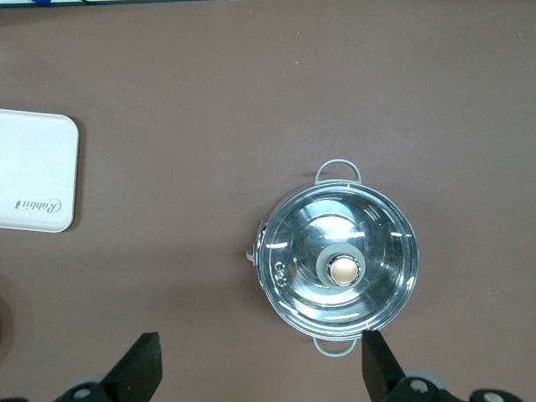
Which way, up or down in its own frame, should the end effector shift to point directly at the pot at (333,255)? Go down.
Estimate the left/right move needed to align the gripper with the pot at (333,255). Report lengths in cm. Estimate: 8.2 centimetres to the right.
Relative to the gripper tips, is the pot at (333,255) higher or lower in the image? In the image, the pot at (333,255) appears higher than the gripper tips.
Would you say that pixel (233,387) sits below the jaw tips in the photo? Yes.
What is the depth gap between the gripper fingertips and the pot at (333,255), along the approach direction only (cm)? 30.5 centimetres forward.
